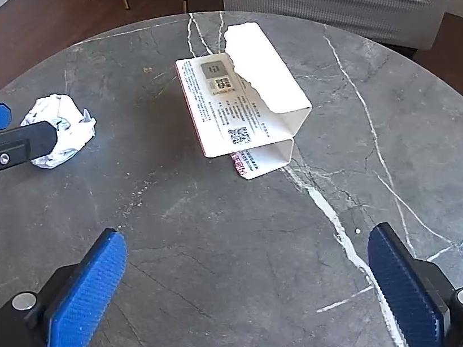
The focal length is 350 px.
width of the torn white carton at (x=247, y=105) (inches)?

Something like 2.3 in.

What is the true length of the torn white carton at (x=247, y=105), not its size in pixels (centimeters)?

8.4 cm or so.

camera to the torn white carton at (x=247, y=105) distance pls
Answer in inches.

Estimated at 7.8 in.

